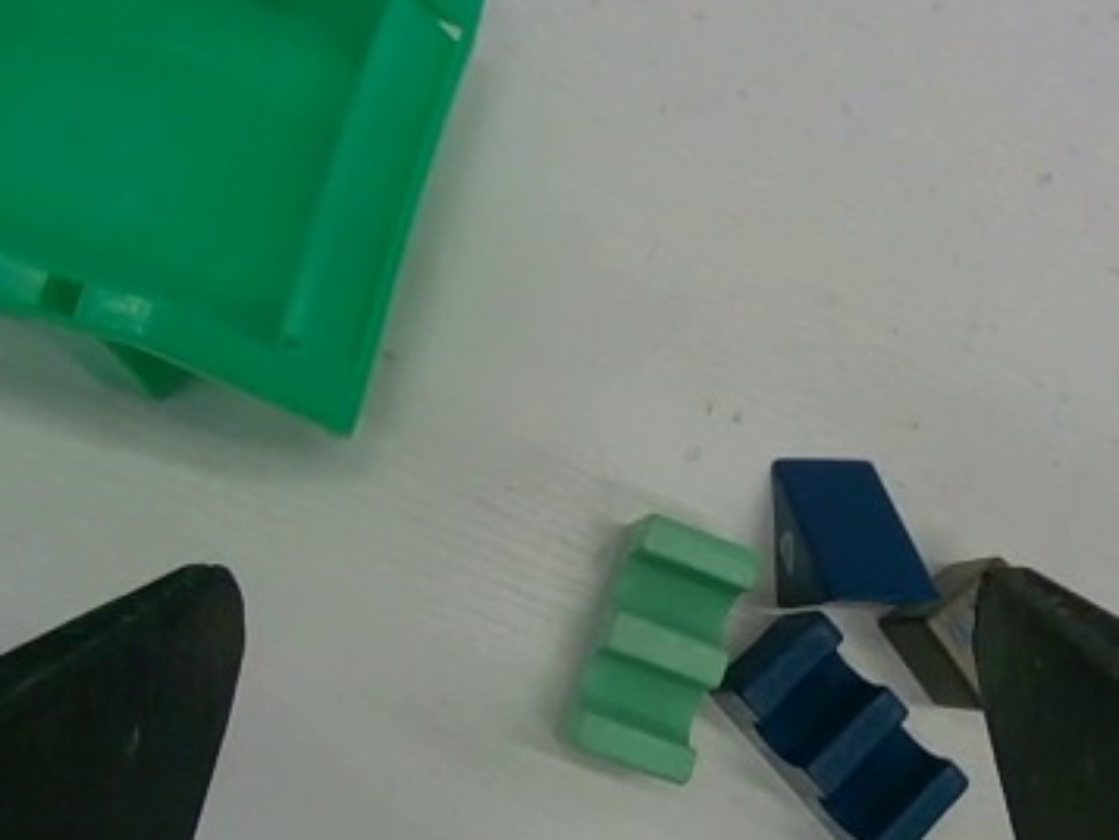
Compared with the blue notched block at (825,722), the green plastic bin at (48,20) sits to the left in the photo.
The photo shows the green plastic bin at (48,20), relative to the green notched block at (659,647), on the left.
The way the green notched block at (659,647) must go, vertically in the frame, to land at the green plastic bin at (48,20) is up.
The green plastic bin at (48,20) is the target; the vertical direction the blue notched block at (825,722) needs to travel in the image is up.
